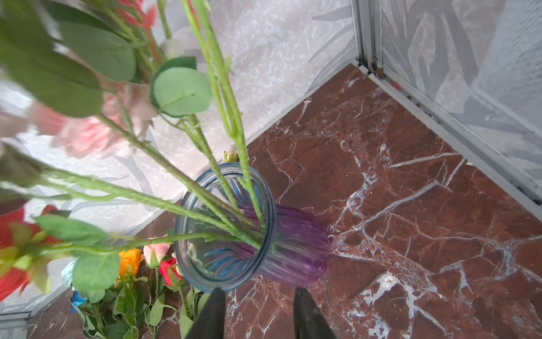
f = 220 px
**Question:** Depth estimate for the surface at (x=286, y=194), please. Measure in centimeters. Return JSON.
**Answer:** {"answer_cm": 40.9}

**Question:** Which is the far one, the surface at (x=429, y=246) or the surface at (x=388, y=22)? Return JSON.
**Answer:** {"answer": "surface at (x=388, y=22)"}

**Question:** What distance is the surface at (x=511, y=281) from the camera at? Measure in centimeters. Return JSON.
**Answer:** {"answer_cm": 26.0}

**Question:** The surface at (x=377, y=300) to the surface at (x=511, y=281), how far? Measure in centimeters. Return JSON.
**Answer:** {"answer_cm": 13.9}

